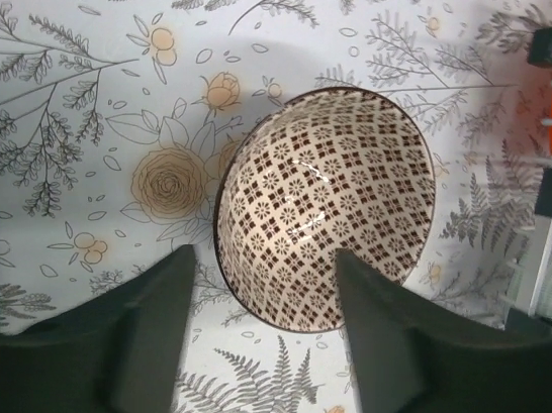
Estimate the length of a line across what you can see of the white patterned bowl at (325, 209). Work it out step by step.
Real size ~ 11.4 cm
Opposite edges: (226, 280), (421, 134)
Size in the image = sqrt((421 - 226)**2 + (280 - 134)**2) = 244 px
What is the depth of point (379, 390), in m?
0.091
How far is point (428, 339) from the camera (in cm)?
6.4
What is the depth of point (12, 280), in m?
0.191
